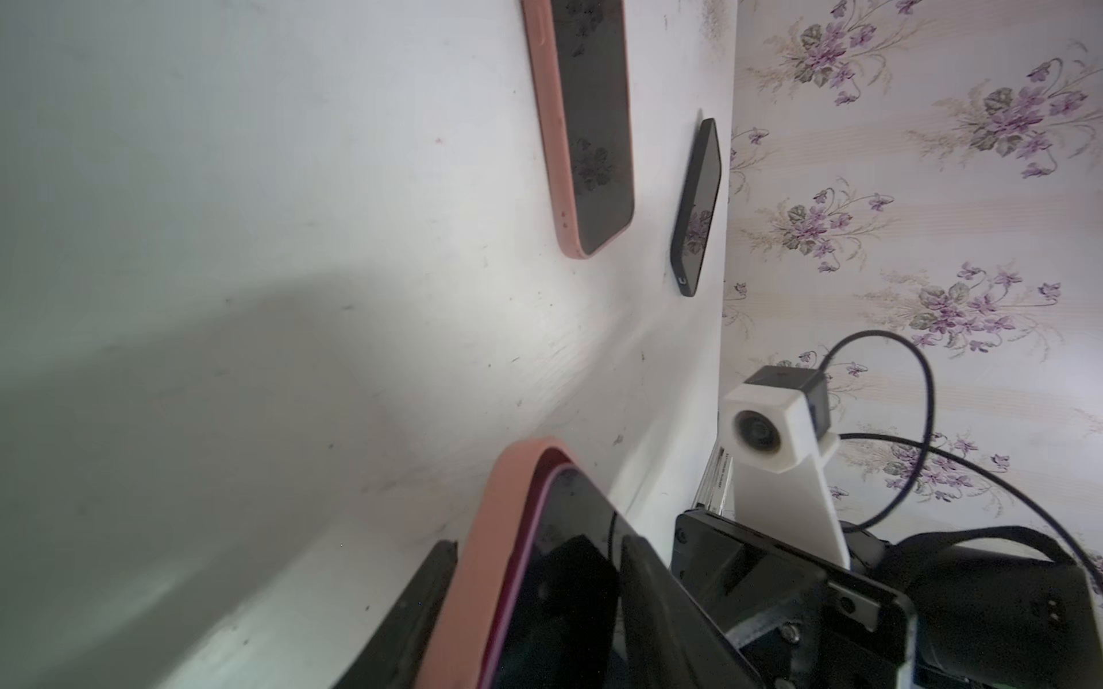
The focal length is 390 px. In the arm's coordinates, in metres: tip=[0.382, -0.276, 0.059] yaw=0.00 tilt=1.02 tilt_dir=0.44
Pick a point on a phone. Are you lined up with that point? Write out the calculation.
Phone: pixel (573, 566)
Spot straight below the gripper: (545, 559)
Error right in the image ≈ -0.005 m, after correcting for the viewing angle (in raw pixels, the point is right of the landing spot)
Error up in the image ≈ 0.005 m
Image right, in the arm's axes = (cos(yaw), sin(yaw)) = (cos(0.00), sin(0.00)) = (1.000, 0.000)
Image up, in the arm's axes = (-sin(yaw), cos(yaw)) = (0.000, 1.000)
Move = error right × image right + error up × image up = -0.005 × (1.000, 0.000) + 0.005 × (0.000, 1.000) = (-0.005, 0.005) m
Goal = tip + move = (0.382, -0.276) + (-0.005, 0.005) = (0.377, -0.271) m
Distance to move = √((-0.005)² + 0.005²) = 0.007 m
Lined up (within 0.02 m)? 0.007 < 0.02, so yes
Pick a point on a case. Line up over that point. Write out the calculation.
Case: pixel (478, 566)
Spot straight below the gripper: (545, 559)
Error right in the image ≈ -0.027 m
Error up in the image ≈ 0.015 m
Image right, in the arm's axes = (cos(yaw), sin(yaw)) = (cos(0.00), sin(0.00)) = (1.000, 0.000)
Image up, in the arm's axes = (-sin(yaw), cos(yaw)) = (0.000, 1.000)
Move = error right × image right + error up × image up = -0.027 × (1.000, 0.000) + 0.015 × (0.000, 1.000) = (-0.027, 0.015) m
Goal = tip + move = (0.382, -0.276) + (-0.027, 0.015) = (0.355, -0.261) m
Distance to move = √((-0.027)² + 0.015²) = 0.031 m
Already lined up (within 0.02 m)? 0.031 ≥ 0.02, so no
